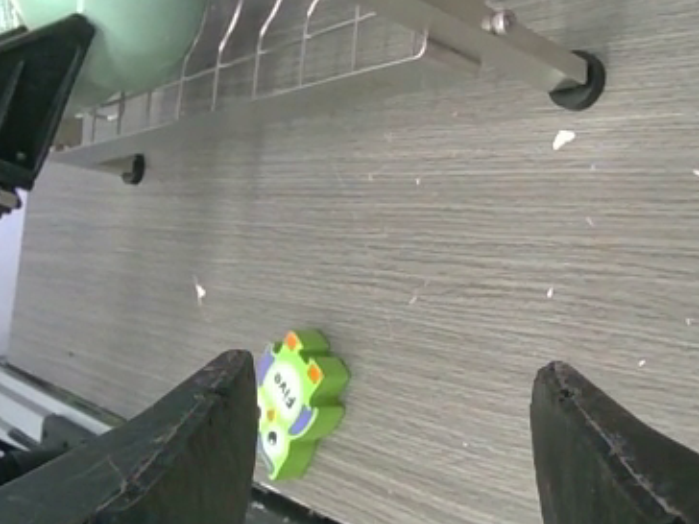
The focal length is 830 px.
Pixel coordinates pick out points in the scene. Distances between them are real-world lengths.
The distance of the spot at x=296, y=254 from the spot at x=507, y=254 is about 14.8 cm.
The spot at x=603, y=175 sits 31.7 cm from the camera.
Measured from the camera, the spot at x=296, y=254 is 46.2 cm away.
A string stretched from the spot at x=216, y=490 to the spot at x=214, y=279 would measure 41.5 cm.
Depth-wise, of the spot at x=216, y=490 and the spot at x=659, y=296, the nearer is the spot at x=216, y=490.
The estimated depth of the spot at x=214, y=279 from the camera is 52.4 cm.
Looking at the spot at x=507, y=254 and the spot at x=661, y=123, the camera sits closer to the spot at x=661, y=123.
